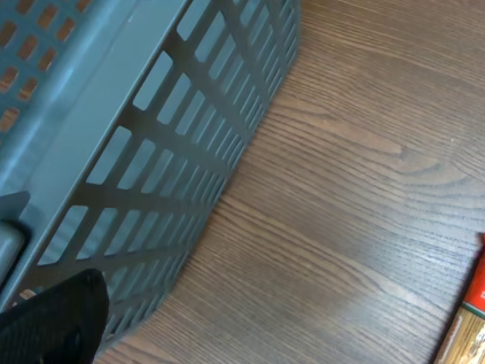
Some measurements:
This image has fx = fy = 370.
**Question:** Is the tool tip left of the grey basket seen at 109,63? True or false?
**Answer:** False

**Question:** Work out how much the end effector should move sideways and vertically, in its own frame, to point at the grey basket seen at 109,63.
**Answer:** Left by 2.8 inches, then up by 1.7 inches

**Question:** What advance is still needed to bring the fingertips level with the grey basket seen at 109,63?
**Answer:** 2.7 inches

